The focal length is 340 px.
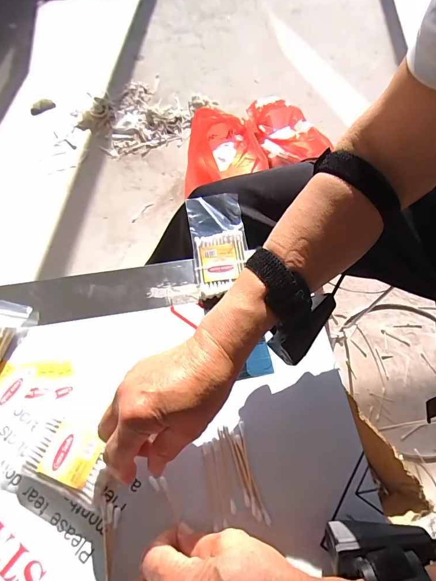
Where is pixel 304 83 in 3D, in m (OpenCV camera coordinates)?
(0.320, -0.767, 1.229)

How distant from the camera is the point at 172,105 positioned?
3.887ft

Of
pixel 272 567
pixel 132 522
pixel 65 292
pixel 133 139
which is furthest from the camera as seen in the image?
pixel 133 139

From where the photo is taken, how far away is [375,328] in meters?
0.835

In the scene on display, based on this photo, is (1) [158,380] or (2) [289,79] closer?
(1) [158,380]

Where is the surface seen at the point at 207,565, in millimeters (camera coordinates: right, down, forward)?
(-6, 173, 223)

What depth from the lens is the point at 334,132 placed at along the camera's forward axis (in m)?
1.215

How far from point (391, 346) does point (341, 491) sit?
0.605 meters

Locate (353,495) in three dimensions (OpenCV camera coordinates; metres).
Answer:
(0.118, 0.178, 0.300)

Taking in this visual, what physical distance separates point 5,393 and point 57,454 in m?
0.087

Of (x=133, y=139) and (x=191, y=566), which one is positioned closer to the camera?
(x=191, y=566)

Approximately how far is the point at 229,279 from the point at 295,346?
0.383 feet

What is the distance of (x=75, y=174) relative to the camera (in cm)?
107.2

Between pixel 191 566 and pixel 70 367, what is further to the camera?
pixel 70 367

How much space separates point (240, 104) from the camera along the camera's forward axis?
1.204 meters

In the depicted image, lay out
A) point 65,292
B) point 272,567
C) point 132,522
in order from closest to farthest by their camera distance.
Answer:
point 272,567 < point 132,522 < point 65,292

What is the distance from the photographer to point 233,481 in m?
0.305

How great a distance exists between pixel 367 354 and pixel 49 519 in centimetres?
72.0

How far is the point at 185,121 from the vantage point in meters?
1.167

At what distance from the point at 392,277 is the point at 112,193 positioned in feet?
2.914

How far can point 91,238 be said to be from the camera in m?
0.971

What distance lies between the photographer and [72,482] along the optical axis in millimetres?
290

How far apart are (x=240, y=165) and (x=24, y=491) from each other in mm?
545
